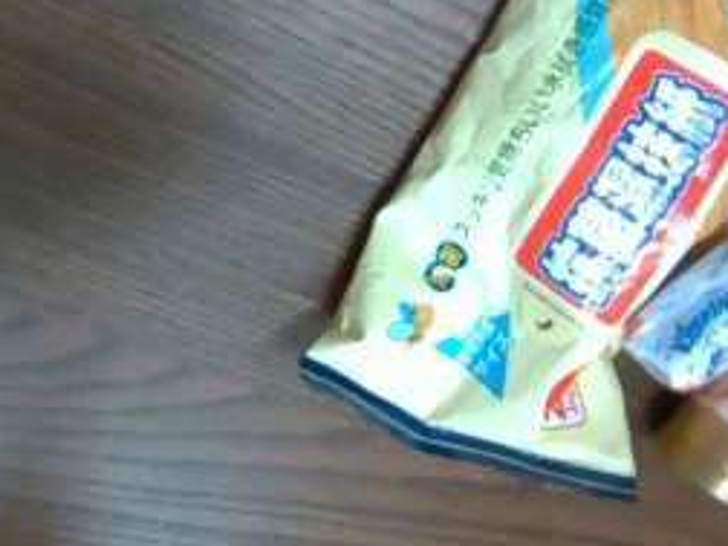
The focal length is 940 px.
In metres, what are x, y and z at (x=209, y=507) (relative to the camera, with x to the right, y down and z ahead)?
(-0.063, 0.095, 0.374)

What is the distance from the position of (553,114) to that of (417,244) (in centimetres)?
6.5

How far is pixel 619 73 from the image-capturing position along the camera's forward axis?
1.100ft

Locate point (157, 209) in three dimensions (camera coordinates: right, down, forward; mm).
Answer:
(-75, -23, 331)

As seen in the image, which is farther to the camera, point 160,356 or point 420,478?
point 420,478

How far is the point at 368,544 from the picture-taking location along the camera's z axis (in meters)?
0.396

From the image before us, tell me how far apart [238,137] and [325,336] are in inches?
3.12

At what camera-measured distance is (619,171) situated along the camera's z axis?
0.342 m

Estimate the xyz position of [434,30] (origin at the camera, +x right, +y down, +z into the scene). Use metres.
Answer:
(0.024, -0.085, 0.333)

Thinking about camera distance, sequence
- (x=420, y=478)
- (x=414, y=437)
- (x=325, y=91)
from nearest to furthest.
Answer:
(x=325, y=91) < (x=414, y=437) < (x=420, y=478)

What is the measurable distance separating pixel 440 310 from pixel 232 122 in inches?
3.97

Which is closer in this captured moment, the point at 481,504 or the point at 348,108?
the point at 348,108

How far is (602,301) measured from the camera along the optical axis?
13.99 inches

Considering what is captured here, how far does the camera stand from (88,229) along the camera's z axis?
1.076 feet

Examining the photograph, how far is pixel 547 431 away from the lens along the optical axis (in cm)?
36.5

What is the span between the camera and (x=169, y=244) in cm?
33.6

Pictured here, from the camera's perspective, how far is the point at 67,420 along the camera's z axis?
0.349 m

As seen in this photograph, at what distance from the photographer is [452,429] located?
35.8 cm

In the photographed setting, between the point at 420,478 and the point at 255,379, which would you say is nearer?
the point at 255,379

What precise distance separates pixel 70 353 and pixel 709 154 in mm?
240

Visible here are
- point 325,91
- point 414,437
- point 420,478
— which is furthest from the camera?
point 420,478

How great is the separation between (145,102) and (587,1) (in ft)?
0.509

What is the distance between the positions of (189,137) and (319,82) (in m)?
0.049
